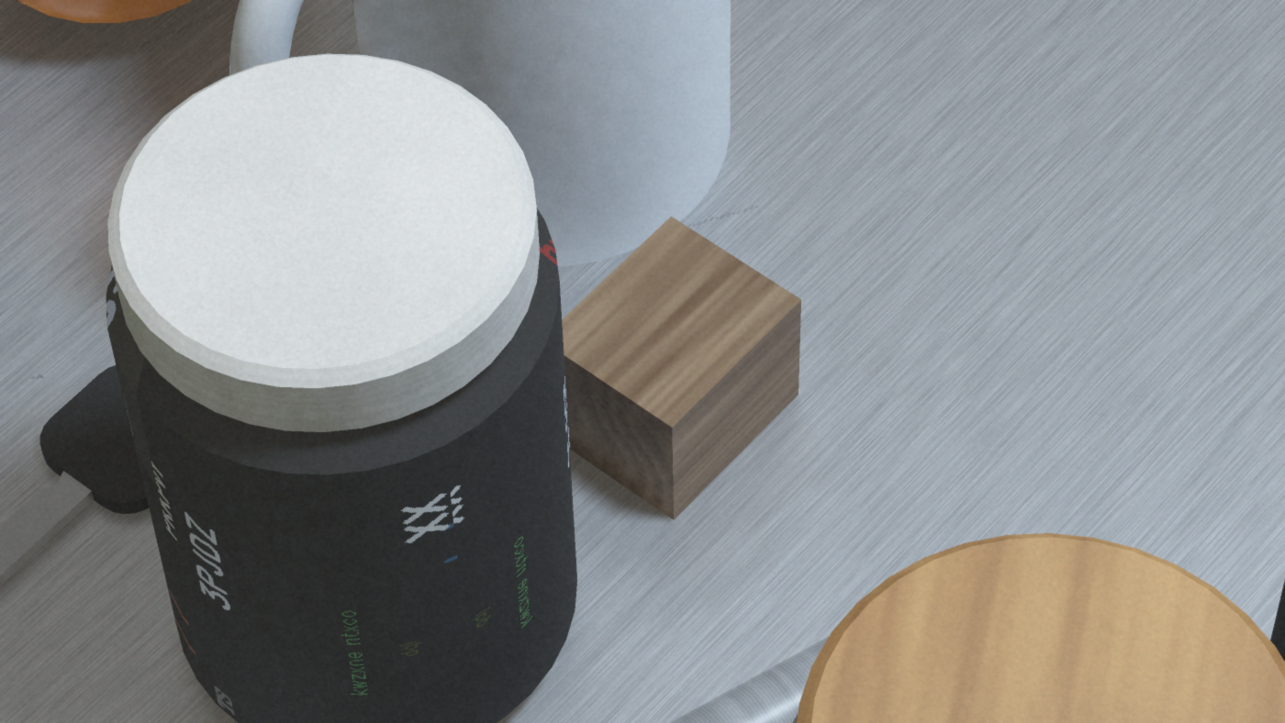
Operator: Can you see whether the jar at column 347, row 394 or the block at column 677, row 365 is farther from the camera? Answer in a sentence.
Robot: That would be the block.
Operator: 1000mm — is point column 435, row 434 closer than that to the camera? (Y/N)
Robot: Y
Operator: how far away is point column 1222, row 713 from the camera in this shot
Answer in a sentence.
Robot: That's 453mm.
